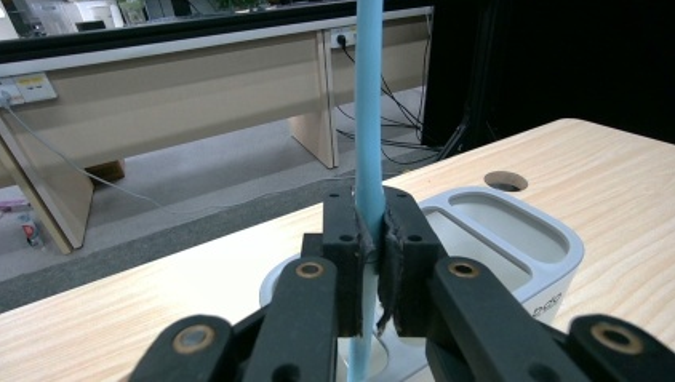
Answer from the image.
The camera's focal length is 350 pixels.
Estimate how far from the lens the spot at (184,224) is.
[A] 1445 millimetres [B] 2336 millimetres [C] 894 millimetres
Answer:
A
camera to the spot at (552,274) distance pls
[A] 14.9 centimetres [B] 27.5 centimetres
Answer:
A
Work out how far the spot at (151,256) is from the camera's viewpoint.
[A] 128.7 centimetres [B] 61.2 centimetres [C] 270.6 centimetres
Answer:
A
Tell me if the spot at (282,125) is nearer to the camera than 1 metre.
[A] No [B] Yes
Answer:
A
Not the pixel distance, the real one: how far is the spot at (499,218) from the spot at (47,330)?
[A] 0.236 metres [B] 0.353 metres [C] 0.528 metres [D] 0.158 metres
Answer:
B
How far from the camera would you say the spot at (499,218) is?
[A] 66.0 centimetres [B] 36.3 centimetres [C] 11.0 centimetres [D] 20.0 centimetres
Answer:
D
